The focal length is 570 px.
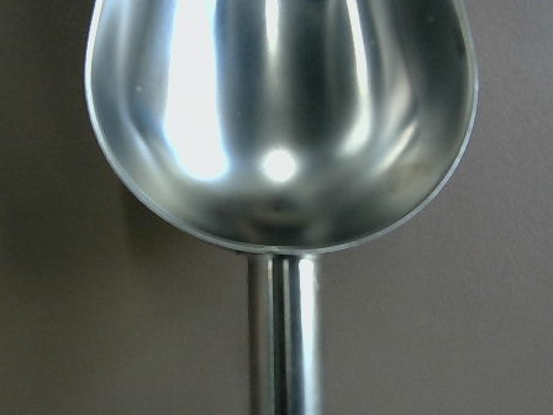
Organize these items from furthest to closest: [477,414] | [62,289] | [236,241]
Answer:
[477,414] > [62,289] > [236,241]

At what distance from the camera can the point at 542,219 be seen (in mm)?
206

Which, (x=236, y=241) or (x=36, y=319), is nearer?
(x=236, y=241)

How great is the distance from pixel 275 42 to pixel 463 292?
0.117m

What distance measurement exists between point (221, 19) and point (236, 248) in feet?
0.194

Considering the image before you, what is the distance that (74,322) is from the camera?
192 mm

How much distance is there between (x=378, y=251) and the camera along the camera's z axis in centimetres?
20.1

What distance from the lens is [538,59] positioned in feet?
0.653

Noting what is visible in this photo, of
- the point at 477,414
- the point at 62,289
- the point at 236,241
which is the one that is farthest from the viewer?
the point at 477,414

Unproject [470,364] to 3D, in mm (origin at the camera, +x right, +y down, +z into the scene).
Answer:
(69, 56, 210)

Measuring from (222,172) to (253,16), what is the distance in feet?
0.130

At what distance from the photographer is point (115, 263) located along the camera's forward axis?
0.628 feet

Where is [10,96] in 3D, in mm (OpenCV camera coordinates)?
(-87, -36, 181)

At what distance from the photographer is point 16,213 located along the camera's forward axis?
0.186m

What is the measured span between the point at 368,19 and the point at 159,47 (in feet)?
0.172

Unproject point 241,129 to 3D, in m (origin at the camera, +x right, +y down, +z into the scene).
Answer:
(-0.009, -0.019, 0.137)

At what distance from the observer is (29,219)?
0.186 meters

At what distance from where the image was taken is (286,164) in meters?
0.137

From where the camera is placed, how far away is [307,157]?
0.138 meters

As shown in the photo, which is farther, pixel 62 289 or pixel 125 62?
pixel 62 289

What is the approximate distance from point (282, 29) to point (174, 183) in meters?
0.047

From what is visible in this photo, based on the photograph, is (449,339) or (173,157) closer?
(173,157)
